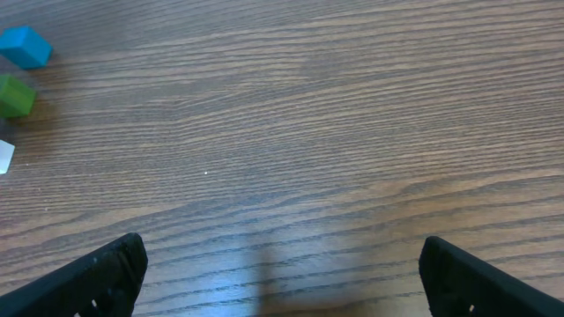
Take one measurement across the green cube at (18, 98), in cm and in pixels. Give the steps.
True size ≈ 3.3 cm
Endpoints: (18, 79), (18, 116)
Apparent size = 116 - 79 = 37 px
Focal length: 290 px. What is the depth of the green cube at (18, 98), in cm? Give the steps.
Depth = focal length · true size / apparent size = 290 · 3.3 / 37 = 25.9 cm
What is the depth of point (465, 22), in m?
0.240
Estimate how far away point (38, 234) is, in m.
0.211
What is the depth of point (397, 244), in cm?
17.7
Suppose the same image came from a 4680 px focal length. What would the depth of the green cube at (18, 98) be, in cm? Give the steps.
Depth = focal length · true size / apparent size = 4680 · 3.3 / 37 = 417.4 cm
